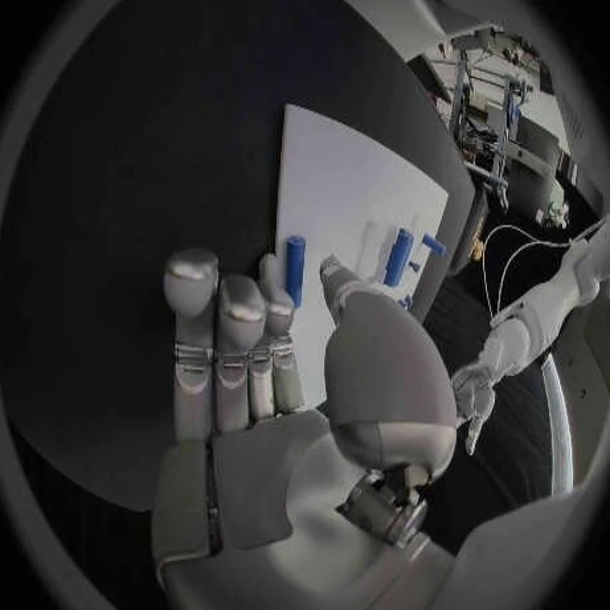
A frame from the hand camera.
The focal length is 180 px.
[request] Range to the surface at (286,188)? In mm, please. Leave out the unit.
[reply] 120
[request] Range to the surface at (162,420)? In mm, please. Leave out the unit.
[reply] 154
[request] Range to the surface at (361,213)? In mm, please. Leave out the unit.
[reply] 171
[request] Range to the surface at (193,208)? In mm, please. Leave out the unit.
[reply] 96
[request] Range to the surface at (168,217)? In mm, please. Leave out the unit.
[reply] 88
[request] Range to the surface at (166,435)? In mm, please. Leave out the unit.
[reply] 169
